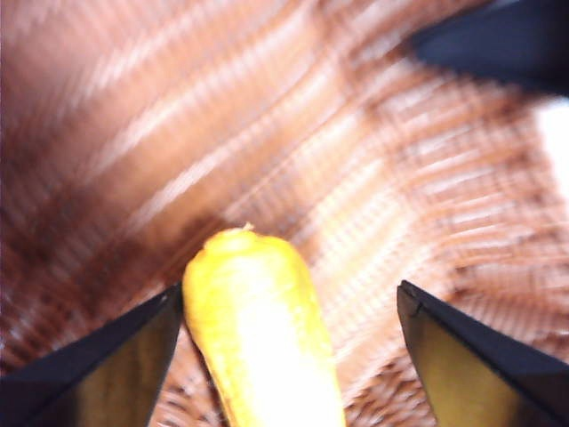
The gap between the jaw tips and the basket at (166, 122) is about 3.0 in.
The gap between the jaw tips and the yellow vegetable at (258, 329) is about 0.6 in.
